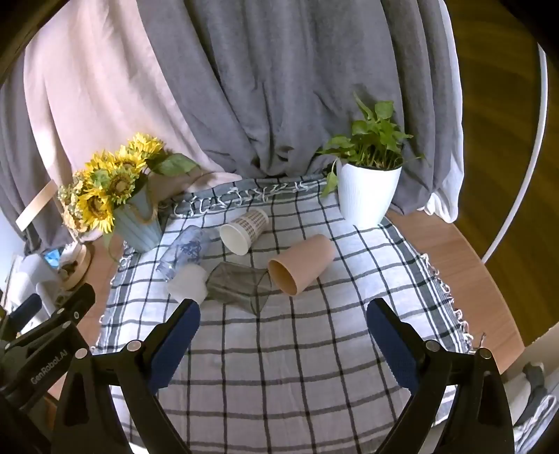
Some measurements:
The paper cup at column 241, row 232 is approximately 2.3 in in width.
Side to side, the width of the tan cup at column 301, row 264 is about 2.6 in.
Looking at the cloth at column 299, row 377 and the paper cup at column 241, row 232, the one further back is the paper cup.
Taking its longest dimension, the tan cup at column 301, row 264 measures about 4.8 in.
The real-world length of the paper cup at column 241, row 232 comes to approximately 4.2 in.
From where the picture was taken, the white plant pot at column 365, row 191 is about 15.3 in away.
